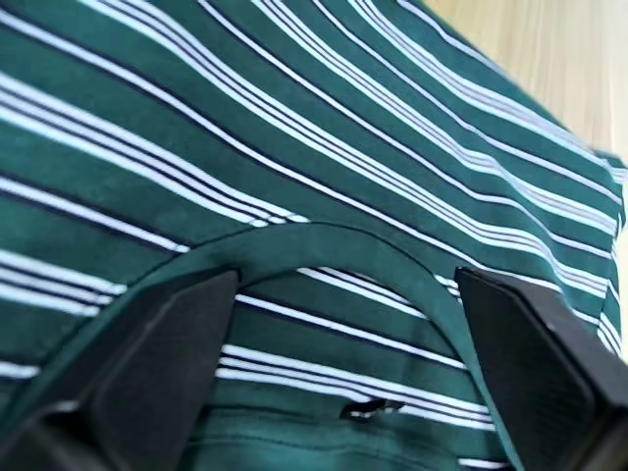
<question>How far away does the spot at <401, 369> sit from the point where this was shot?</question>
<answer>The spot at <401, 369> sits about 11 cm away.</answer>
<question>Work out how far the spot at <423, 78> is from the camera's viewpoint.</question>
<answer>It's roughly 16 cm from the lens.</answer>
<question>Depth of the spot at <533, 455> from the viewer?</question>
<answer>Looks like 6 cm.</answer>
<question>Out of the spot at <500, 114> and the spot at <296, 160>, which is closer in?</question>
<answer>The nearer one is the spot at <296, 160>.</answer>
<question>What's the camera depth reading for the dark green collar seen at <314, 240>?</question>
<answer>10 cm, roughly.</answer>
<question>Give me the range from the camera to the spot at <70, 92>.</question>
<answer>I'd estimate 8 cm.</answer>
